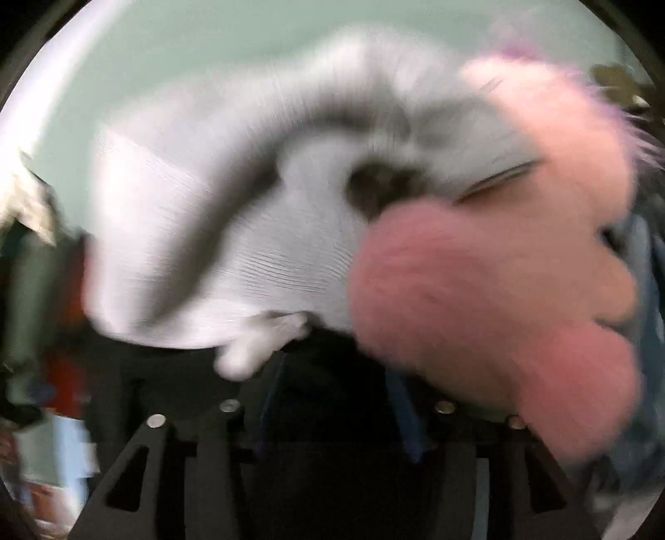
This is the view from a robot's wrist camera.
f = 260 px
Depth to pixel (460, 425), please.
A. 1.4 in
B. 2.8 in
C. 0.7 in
B. 2.8 in
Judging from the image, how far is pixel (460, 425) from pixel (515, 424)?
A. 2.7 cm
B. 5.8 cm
A. 2.7 cm
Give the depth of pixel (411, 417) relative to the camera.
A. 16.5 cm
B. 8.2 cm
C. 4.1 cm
B. 8.2 cm
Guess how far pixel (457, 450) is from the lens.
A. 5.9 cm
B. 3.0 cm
A. 5.9 cm
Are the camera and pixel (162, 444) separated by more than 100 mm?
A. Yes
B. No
B. No
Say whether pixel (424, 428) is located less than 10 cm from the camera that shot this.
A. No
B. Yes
B. Yes
